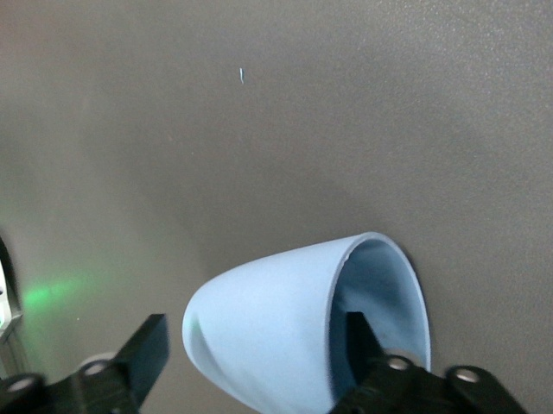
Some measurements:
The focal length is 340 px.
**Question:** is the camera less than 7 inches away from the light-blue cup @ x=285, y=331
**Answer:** yes

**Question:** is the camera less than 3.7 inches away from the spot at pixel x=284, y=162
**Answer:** no

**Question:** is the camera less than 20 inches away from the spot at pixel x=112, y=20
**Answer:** yes

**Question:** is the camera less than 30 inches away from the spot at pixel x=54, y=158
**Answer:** yes

